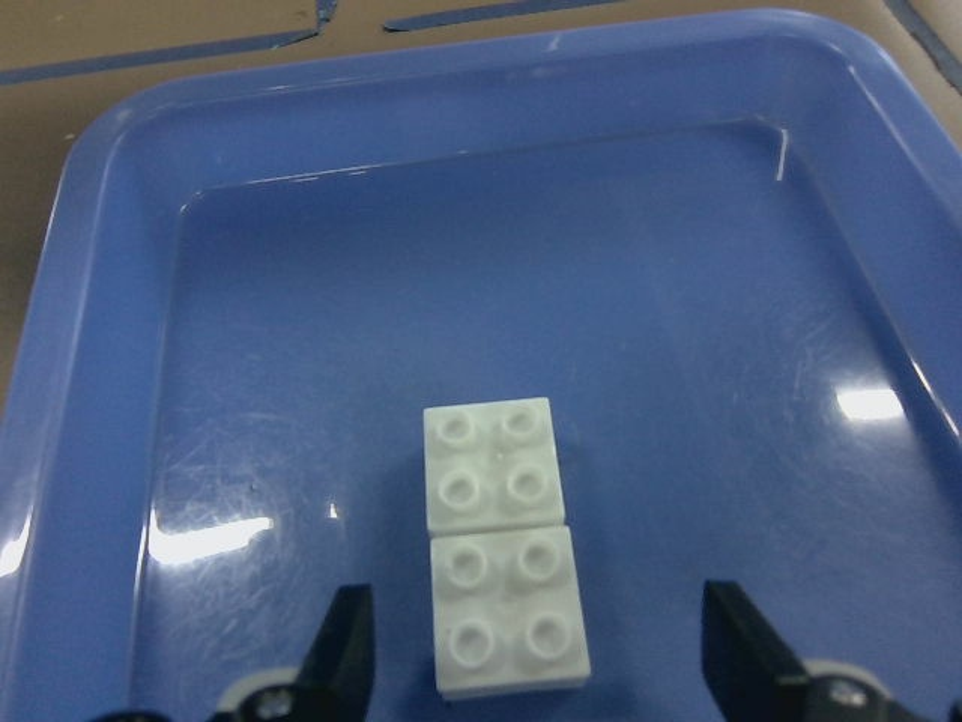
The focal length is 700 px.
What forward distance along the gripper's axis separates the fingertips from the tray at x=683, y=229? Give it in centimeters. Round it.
8

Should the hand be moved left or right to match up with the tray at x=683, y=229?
right

